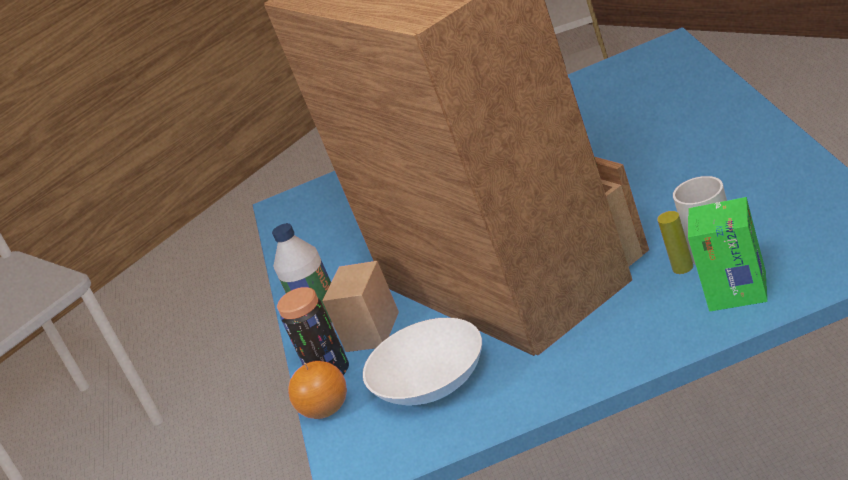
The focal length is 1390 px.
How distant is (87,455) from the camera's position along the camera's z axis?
3.592 metres

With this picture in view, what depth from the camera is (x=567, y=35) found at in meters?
4.787

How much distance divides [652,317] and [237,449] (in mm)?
1790

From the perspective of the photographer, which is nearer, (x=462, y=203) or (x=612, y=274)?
(x=462, y=203)

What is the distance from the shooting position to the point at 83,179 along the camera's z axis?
4267mm

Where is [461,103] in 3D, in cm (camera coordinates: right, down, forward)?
(4.5, -16.3, 166.0)

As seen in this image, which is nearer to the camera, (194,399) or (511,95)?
(511,95)

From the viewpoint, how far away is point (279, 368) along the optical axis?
363.1 centimetres

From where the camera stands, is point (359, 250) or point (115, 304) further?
point (115, 304)

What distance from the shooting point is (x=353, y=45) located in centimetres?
173.7

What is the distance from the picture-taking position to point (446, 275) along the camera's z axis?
6.259 ft

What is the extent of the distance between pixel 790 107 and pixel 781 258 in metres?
2.148

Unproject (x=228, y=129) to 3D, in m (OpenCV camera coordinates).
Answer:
(-0.648, -0.366, 4.605)

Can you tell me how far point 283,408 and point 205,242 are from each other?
1.064m

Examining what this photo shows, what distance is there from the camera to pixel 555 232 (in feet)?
5.901

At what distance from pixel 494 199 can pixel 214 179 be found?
2.981m

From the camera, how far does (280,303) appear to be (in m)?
1.901
